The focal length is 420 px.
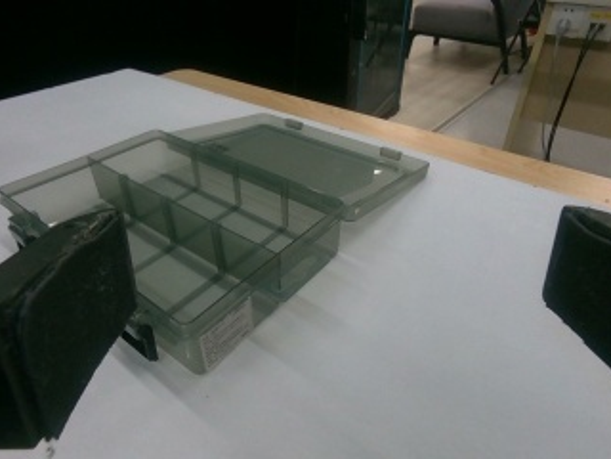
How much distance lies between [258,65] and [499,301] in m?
1.14

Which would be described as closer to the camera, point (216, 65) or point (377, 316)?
point (377, 316)

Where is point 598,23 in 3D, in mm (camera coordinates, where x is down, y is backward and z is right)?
(-569, -1133, 812)

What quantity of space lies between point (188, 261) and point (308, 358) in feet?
0.36

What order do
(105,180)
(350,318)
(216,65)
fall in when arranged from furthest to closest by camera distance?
1. (216,65)
2. (105,180)
3. (350,318)

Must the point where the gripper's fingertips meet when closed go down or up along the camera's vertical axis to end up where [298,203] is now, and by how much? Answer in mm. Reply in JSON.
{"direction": "up", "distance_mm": 25}

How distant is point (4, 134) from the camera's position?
46.7 centimetres

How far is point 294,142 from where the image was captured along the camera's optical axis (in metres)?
0.43

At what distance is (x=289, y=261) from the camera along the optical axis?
22.8cm

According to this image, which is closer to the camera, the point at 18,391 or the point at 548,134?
the point at 18,391

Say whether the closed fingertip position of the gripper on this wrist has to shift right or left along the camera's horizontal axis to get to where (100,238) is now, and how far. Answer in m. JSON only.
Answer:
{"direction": "left", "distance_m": 0.045}

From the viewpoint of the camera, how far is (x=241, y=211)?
1.071 feet

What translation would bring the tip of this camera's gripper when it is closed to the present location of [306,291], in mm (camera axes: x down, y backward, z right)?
(32, -144, -9)

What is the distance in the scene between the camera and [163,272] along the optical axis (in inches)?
10.61

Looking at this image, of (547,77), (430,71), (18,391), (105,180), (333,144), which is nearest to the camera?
(18,391)

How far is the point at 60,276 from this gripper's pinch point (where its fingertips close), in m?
0.07

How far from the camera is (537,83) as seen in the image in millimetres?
1318

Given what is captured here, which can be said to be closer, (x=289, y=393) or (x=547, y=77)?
(x=289, y=393)

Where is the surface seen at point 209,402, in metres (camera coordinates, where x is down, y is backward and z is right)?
(0.082, -0.197, -0.046)

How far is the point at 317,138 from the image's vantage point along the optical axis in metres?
0.43

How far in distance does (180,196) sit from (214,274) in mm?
109

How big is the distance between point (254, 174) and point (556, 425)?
233 mm

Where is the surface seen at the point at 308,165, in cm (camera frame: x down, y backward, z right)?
(-5.9, -38.6, 0.3)

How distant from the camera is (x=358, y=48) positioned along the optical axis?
1.48 metres

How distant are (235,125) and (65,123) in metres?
0.21

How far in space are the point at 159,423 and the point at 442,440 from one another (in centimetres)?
12.6

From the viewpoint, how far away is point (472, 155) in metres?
0.45
